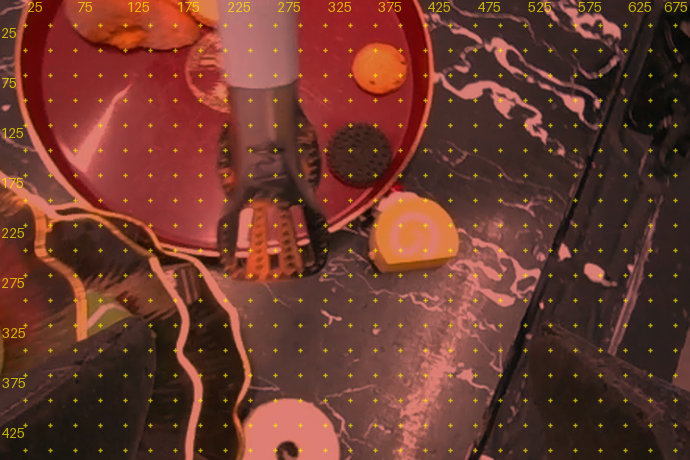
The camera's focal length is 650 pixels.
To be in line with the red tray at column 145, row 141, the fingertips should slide 14.7 centimeters to the left.
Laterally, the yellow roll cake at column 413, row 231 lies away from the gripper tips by 4.8 centimeters to the right.
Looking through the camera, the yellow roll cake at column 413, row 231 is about 45.6 centimeters away.
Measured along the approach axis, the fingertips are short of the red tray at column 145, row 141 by 28.5 centimeters.
